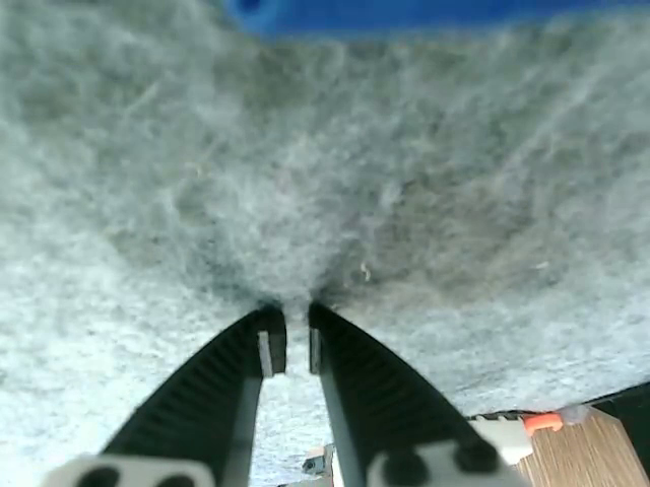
Which is closer to the camera if you compare the point at <450, 349> and the point at <624, 157>? the point at <624, 157>
From the camera's point of view, which is nearer: the point at <618, 94> or the point at <457, 307>? the point at <618, 94>
Estimate depth: the point at <464, 295>. 10.5 cm
